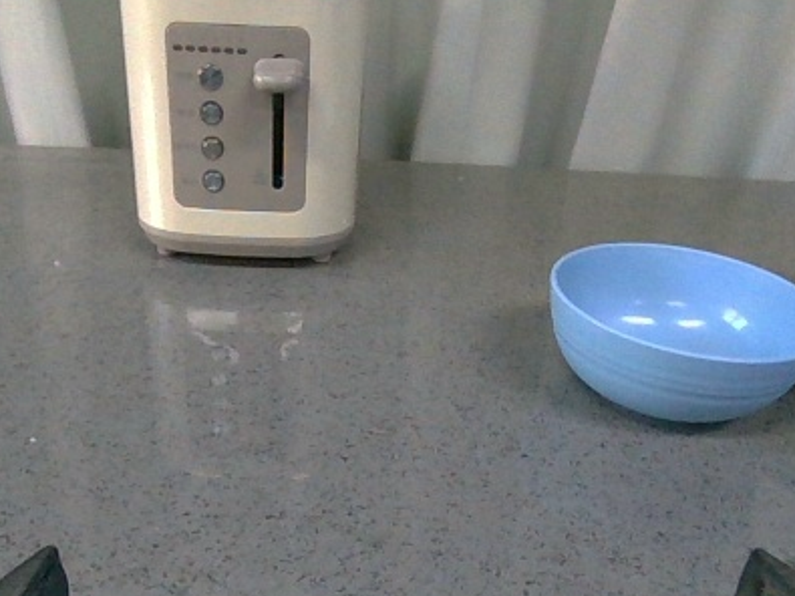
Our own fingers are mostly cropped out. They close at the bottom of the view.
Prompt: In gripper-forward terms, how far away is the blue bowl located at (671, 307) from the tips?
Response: 346 mm forward.

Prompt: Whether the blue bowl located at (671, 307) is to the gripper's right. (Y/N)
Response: Y

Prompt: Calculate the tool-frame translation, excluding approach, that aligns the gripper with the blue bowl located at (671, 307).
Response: 192 mm right; 108 mm down.

